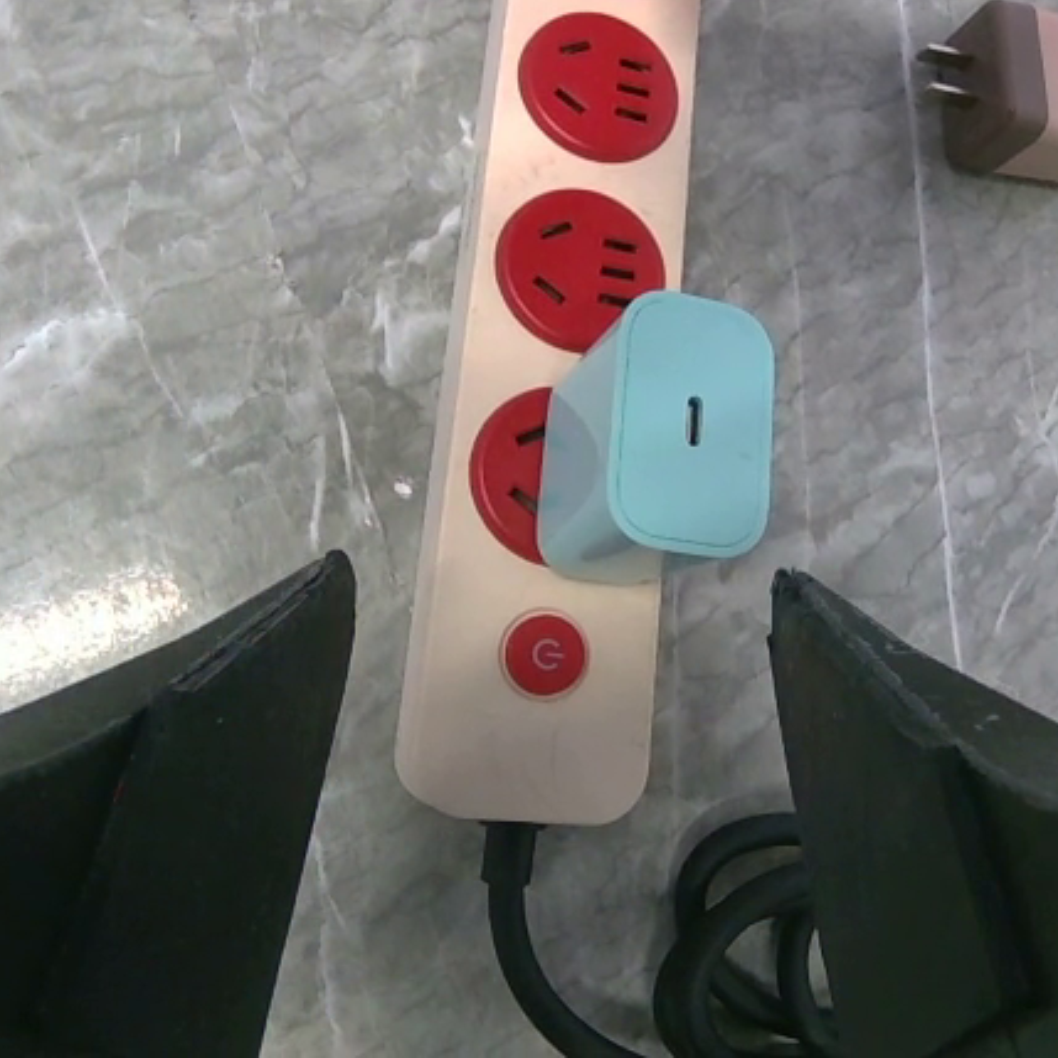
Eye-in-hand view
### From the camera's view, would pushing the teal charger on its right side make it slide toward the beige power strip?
Yes

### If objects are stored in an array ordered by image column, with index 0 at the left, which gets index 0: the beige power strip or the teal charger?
The beige power strip

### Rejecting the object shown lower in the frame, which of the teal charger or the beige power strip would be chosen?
The teal charger

